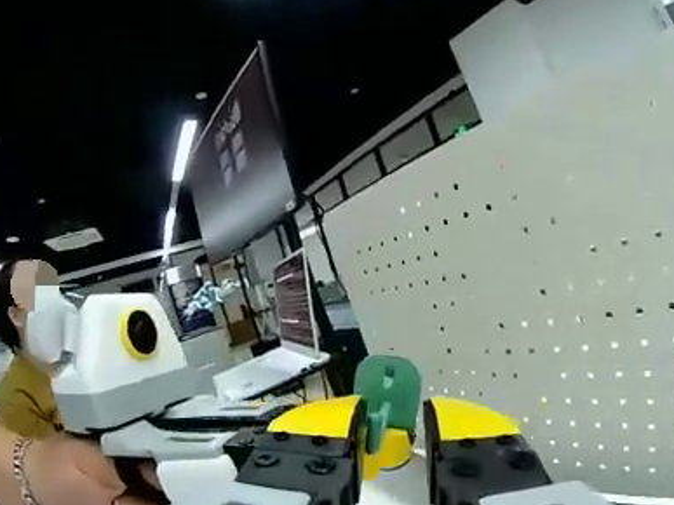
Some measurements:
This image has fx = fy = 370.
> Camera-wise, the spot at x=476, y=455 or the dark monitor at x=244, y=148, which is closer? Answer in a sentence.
Comparing how far the spot at x=476, y=455 and the dark monitor at x=244, y=148 are from the camera, the nearer is the spot at x=476, y=455.
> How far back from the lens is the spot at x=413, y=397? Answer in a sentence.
The estimated depth of the spot at x=413, y=397 from the camera is 12.8 centimetres.
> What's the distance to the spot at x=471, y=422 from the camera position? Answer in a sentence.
Measured from the camera, the spot at x=471, y=422 is 9.2 centimetres away.
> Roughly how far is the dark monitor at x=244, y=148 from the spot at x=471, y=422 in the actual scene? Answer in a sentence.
The distance from the dark monitor at x=244, y=148 to the spot at x=471, y=422 is 76.9 centimetres.
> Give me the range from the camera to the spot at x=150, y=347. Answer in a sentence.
The spot at x=150, y=347 sits 16.8 centimetres from the camera.
